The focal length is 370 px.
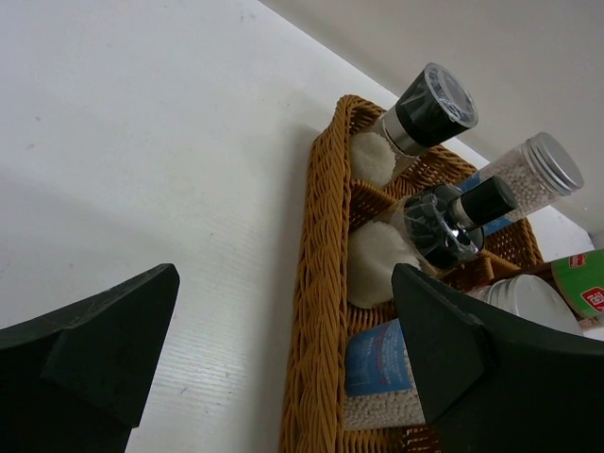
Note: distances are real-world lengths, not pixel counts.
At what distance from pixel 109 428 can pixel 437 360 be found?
0.302ft

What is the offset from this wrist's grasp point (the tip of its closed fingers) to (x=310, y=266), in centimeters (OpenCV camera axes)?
(1.6, 1.0, 13.3)

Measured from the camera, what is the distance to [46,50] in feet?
0.907

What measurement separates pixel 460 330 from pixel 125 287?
96mm

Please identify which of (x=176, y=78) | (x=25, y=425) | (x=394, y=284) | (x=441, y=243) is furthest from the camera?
(x=176, y=78)

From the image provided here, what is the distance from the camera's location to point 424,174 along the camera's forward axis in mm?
440

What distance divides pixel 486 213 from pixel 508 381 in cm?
17.9

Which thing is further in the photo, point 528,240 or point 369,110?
point 528,240

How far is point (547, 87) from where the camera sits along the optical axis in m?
0.560

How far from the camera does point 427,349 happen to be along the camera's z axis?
0.366 feet

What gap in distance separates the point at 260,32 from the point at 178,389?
0.411 metres

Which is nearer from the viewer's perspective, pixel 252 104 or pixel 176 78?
pixel 176 78

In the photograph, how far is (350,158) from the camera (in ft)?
1.135

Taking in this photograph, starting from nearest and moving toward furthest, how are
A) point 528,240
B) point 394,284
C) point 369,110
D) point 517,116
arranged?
1. point 394,284
2. point 369,110
3. point 528,240
4. point 517,116

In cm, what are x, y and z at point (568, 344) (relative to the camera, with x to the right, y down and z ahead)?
(4.9, 2.0, 6.5)

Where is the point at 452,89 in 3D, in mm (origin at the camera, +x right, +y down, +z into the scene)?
(125, -114, 291)

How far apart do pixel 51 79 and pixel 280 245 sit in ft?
0.694

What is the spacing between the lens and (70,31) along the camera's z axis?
296 mm

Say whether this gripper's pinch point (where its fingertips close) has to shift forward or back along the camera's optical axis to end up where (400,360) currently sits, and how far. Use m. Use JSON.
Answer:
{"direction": "forward", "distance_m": 0.039}

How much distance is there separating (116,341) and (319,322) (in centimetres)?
15.3

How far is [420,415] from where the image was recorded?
19.0 centimetres

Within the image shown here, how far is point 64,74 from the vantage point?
0.903 feet

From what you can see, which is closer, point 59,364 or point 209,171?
point 59,364

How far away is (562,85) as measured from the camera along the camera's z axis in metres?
0.555

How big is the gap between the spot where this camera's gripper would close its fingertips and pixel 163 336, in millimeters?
51

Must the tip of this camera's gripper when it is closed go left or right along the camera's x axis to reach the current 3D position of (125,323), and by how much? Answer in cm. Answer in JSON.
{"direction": "left", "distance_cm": 4.5}

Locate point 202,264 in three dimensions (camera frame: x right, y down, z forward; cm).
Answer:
(-6.6, 2.3, 26.2)
